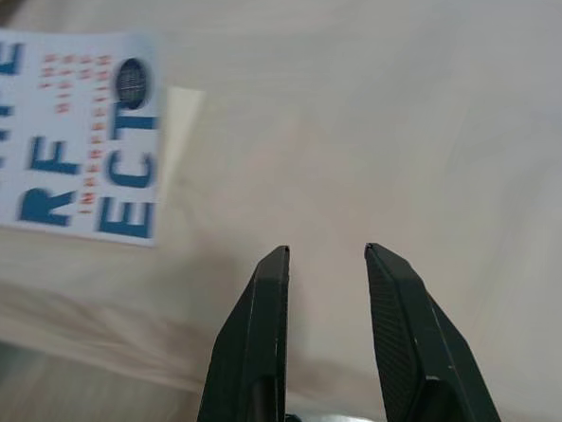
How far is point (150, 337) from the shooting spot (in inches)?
10.36

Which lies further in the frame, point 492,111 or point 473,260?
point 492,111

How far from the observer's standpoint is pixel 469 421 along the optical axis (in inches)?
2.36

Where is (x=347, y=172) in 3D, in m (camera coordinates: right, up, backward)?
(0.050, 0.029, -0.289)

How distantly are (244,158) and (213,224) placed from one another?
5.9 cm

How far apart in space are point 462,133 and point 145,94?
23.5cm

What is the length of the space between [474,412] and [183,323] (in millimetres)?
214

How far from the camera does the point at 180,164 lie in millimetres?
297

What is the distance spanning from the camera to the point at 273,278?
8.8 cm

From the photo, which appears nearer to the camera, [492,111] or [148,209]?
[148,209]

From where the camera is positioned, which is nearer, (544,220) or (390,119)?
(544,220)

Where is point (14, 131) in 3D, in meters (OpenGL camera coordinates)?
(-0.185, 0.055, -0.271)

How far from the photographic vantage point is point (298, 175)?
0.289 meters

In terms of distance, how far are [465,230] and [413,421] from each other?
0.706 ft

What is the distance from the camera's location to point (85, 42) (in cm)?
26.5

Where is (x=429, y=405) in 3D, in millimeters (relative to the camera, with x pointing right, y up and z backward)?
(26, -34, -67)

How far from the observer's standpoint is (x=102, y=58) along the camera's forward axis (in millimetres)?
261

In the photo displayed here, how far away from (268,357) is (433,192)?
23.9 centimetres

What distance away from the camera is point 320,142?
0.303 metres

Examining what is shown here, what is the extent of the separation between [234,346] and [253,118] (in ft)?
0.871

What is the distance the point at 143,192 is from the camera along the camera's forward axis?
257 mm
